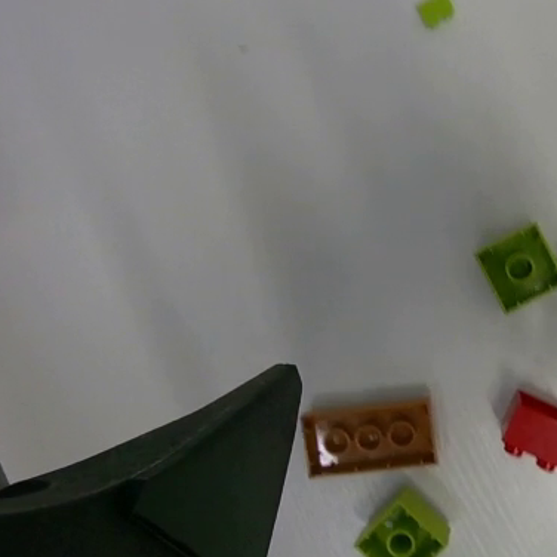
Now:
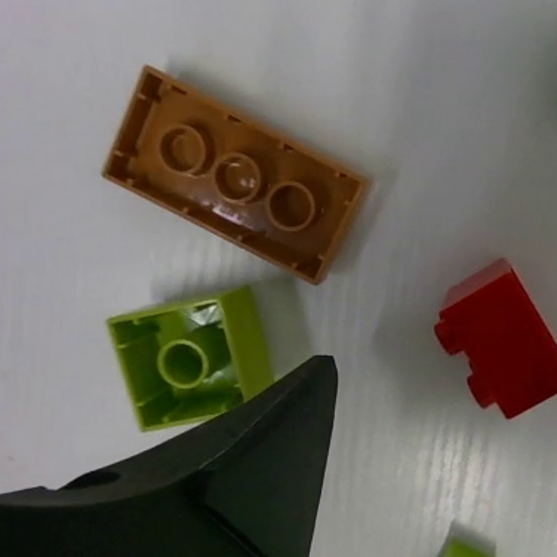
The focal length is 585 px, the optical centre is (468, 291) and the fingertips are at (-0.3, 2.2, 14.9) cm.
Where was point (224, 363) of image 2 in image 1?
[419, 531]
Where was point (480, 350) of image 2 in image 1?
[531, 444]
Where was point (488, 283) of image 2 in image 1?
[516, 407]
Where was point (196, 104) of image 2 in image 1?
[332, 417]
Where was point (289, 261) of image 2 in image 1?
[418, 461]
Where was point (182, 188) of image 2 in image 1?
[347, 459]
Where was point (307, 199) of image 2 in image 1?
[407, 426]
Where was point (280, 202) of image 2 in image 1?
[396, 436]
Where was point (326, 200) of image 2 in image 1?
[416, 422]
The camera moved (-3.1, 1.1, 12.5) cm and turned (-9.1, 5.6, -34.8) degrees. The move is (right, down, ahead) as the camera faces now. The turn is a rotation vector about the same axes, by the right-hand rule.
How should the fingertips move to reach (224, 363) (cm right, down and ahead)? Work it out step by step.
Match in image 1: (419, 531)
Lens distortion: small
With the camera's turn undone = (419, 531) rotated by (9.1, -5.6, 34.8) degrees = (268, 353)
Shift in x = 268 - 224 = 44 px
Pixels from centre = 268 - 468 = -200 px
Depth = (focal length * move right - pixels from centre * move ahead) / shift = (585 * (-3.1) - (-200) * 12.5) / 44 = (-1813.5 - (-2500)) / 44 = 686.5 / 44 = 15.6 cm
Right of the camera = (x - centre x) * depth / focal length = (224 - 468) * 15.6 / 585 = -6.5 cm
Down from the camera = (y - centre y) * depth / focal length = (363 - 291) * 15.6 / 585 = 1.9 cm
Offset = (right, down, depth) - fingertips = (-6.5, 1.9, 15.6) - (-0.3, 2.2, 14.9) = (-6.2, -0.3, 0.7) cm
Between the fingers? no
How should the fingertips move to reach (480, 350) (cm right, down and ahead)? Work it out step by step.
Match in image 1: (531, 444)
Lens distortion: small
With the camera's turn undone = (531, 444) rotated by (9.1, -5.6, 34.8) degrees = (407, 345)
Shift in x = 407 - 480 = -73 px
Pixels from centre = 407 - 468 = -61 px
Depth = (focal length * move right - pixels from centre * move ahead) / shift = (585 * (-3.1) - (-61) * 12.5) / (-73) = (-1813.5 - (-762.5)) / (-73) = -1051 / (-73) = 14.4 cm
Right of the camera = (x - centre x) * depth / focal length = (480 - 468) * 14.4 / 585 = 0.3 cm
Down from the camera = (y - centre y) * depth / focal length = (350 - 291) * 14.4 / 585 = 1.5 cm
Offset = (right, down, depth) - fingertips = (0.3, 1.5, 14.4) - (-0.3, 2.2, 14.9) = (0.6, -0.7, -0.5) cm
Between the fingers? yes
